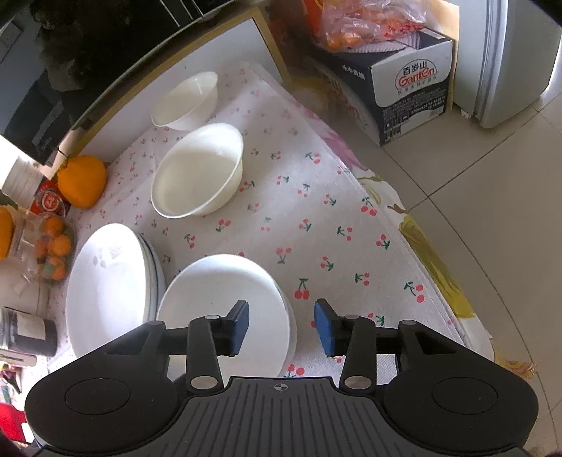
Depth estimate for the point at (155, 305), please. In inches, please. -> 8.2in.
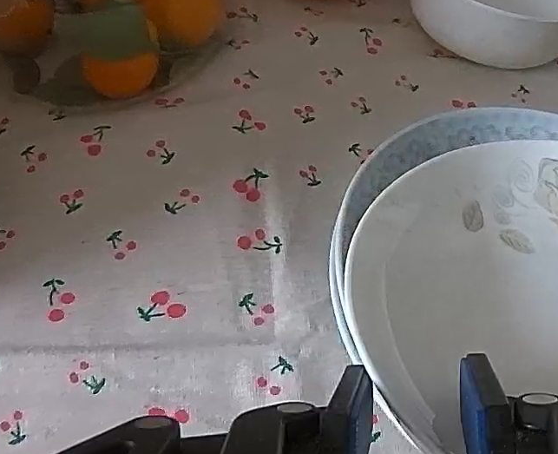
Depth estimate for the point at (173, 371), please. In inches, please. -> 8.5in.
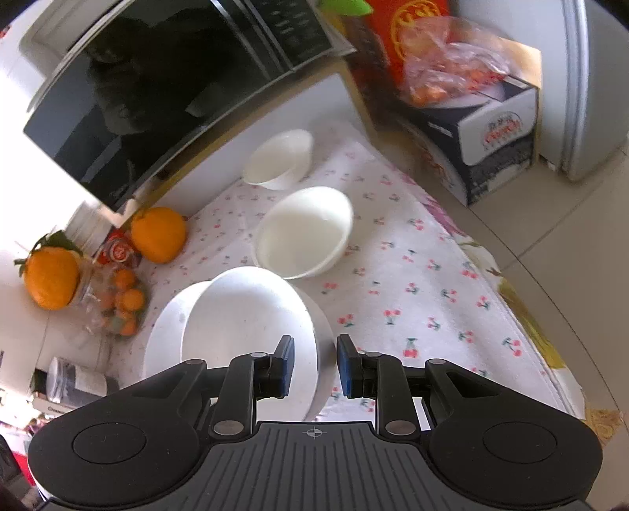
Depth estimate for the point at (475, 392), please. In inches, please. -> 2.7in.
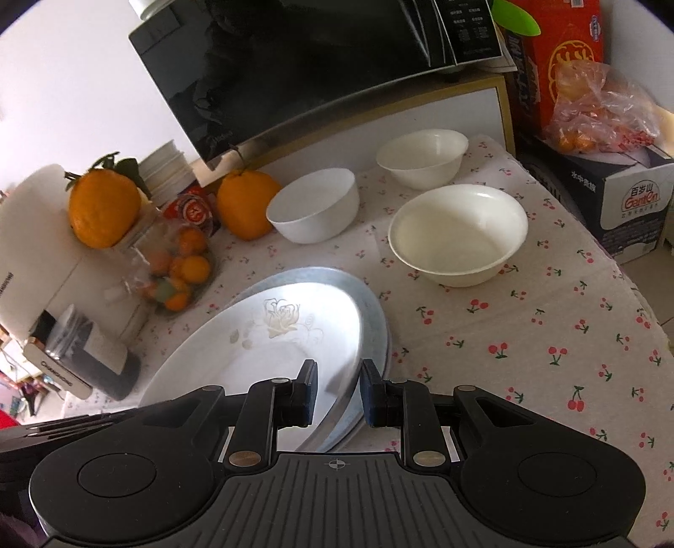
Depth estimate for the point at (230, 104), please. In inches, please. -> 13.0in.
